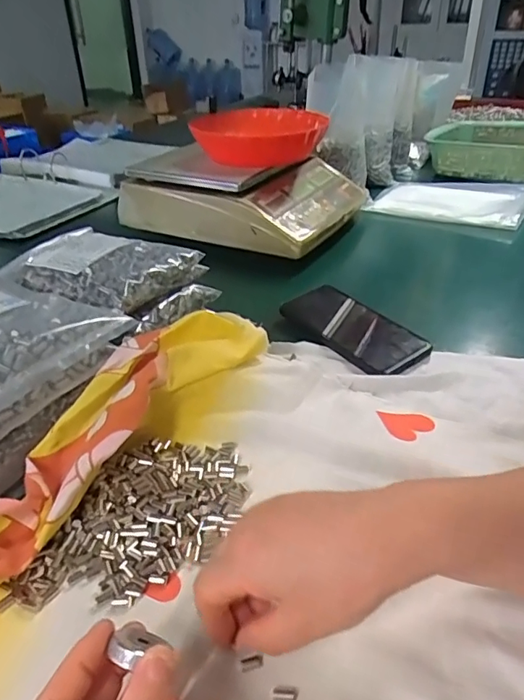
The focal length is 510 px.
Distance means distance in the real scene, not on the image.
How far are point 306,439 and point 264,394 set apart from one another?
5.9cm

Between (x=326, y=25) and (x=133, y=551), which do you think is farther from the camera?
(x=326, y=25)

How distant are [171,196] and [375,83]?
0.50m

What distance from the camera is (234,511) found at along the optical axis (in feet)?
1.20

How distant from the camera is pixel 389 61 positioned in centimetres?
96.7

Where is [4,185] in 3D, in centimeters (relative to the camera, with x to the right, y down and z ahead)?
(-51.5, -32.9, 103.0)

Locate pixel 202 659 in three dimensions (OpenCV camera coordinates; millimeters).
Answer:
(-33, 169, 282)

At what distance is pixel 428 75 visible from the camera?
42.78 inches

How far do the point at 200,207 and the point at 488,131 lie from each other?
0.72 m

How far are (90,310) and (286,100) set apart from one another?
1387 mm

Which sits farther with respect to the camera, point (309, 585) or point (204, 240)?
point (204, 240)

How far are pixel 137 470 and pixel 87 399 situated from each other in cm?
6.7

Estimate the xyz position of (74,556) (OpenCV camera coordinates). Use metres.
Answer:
(-0.122, 0.135, 0.336)

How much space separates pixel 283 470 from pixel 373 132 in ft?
2.62

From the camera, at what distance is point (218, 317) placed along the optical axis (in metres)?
0.47

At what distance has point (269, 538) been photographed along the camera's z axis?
24.9 centimetres

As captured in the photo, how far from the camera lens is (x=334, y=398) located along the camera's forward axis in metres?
0.45

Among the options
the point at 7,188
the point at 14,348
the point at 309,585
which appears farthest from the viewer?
the point at 7,188

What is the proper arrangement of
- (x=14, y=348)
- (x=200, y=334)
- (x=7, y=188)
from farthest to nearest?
(x=7, y=188)
(x=200, y=334)
(x=14, y=348)

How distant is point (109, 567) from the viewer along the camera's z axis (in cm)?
33.1

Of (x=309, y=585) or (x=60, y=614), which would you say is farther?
(x=60, y=614)

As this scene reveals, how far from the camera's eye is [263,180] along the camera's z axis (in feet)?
2.37

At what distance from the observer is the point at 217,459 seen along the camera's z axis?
0.41 metres
